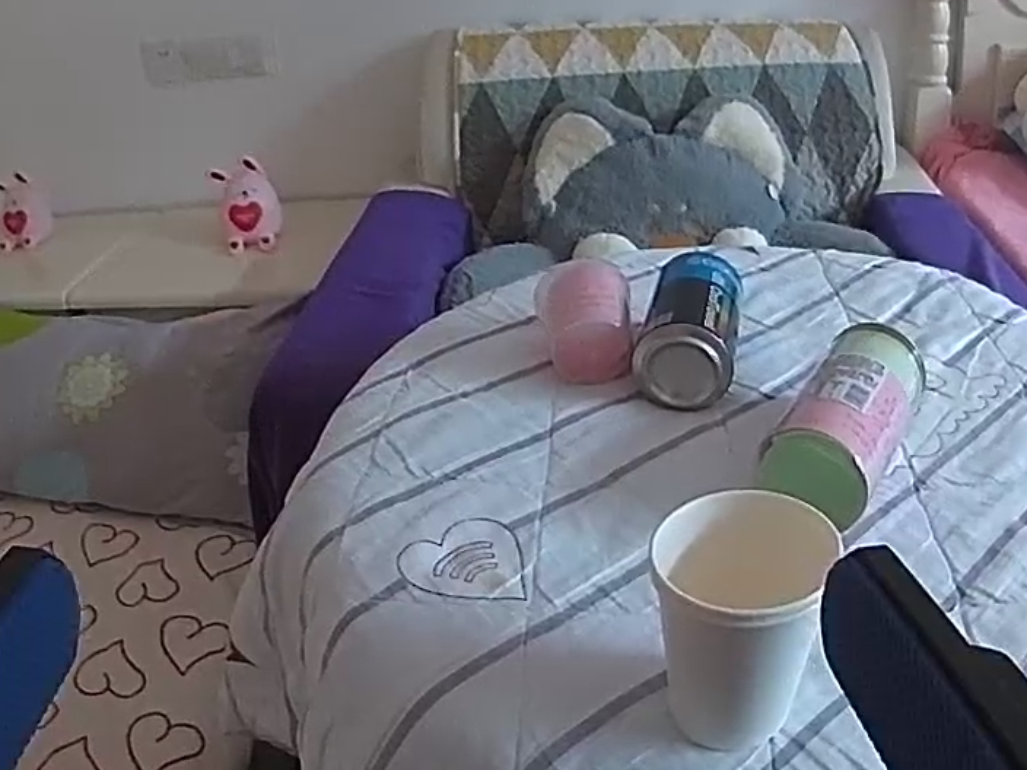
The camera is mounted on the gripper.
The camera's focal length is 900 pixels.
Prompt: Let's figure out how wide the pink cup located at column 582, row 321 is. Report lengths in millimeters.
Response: 60 millimeters

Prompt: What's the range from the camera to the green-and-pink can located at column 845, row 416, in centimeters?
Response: 42.4 centimeters

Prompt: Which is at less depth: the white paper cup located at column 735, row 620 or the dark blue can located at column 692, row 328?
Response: the white paper cup

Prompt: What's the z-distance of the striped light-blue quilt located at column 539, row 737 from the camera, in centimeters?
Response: 34.7 centimeters

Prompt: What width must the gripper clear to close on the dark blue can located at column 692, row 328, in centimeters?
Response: 6.0 centimeters

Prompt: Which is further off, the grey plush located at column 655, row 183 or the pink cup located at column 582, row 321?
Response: the grey plush

